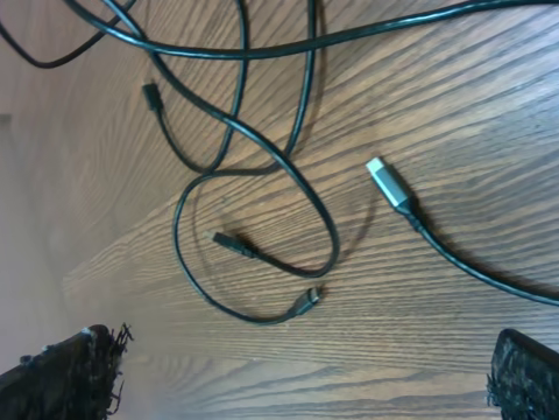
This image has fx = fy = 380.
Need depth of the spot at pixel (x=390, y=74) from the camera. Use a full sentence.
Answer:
The spot at pixel (x=390, y=74) is at a depth of 0.177 m.
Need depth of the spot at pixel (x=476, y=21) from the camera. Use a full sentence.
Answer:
The spot at pixel (x=476, y=21) is at a depth of 0.144 m.
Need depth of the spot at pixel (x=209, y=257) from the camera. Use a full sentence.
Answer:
The spot at pixel (x=209, y=257) is at a depth of 0.350 m.
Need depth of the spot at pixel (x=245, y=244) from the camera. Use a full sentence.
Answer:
The spot at pixel (x=245, y=244) is at a depth of 0.300 m.
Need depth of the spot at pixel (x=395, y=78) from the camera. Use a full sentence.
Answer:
The spot at pixel (x=395, y=78) is at a depth of 0.176 m.
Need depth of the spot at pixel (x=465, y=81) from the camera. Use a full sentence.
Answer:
The spot at pixel (x=465, y=81) is at a depth of 0.152 m.
